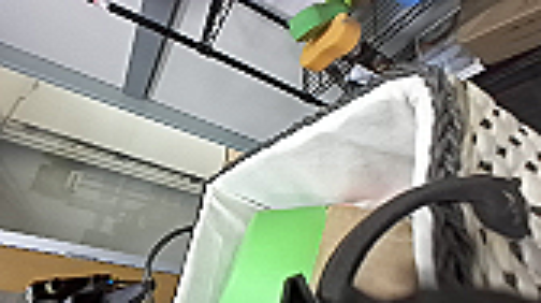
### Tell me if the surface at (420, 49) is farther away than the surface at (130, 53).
No

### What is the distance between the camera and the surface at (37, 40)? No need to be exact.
That's 143 centimeters.

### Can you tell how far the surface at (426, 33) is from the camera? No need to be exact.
It's about 106 centimeters away.

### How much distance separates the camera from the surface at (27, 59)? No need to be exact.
It's 153 centimeters away.

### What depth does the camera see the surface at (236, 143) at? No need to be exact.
202 centimeters or so.

